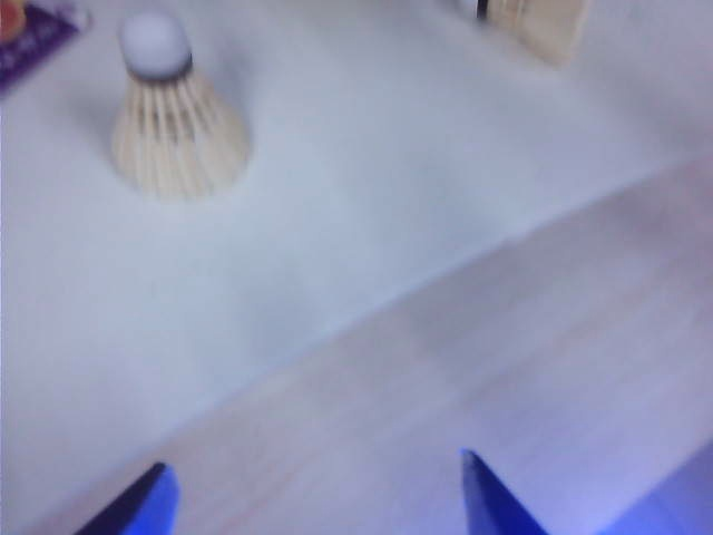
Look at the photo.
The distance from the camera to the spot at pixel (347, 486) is 26.0 cm.
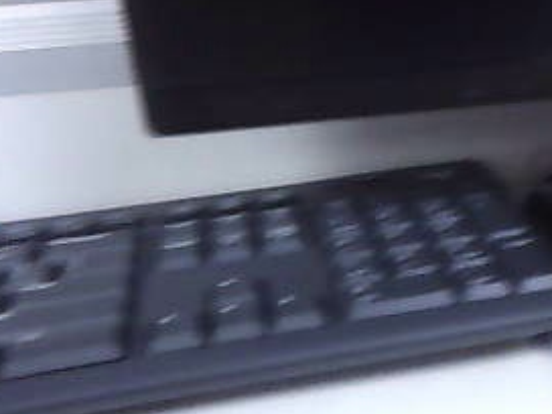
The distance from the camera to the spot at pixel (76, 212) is 42.0 cm.
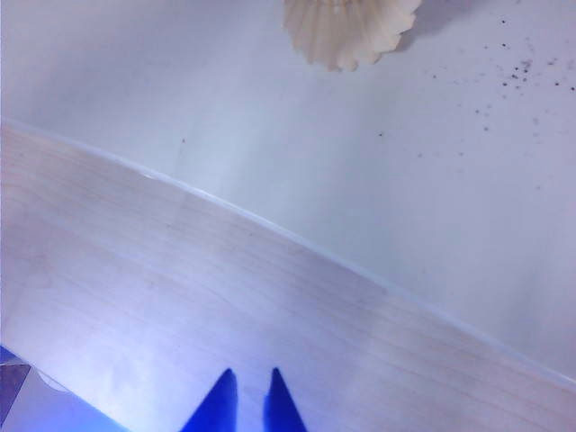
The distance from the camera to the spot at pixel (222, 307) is 26.1 cm.
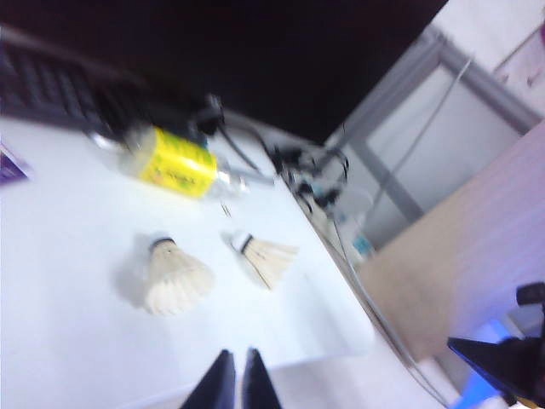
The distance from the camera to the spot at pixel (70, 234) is 35.9 cm.
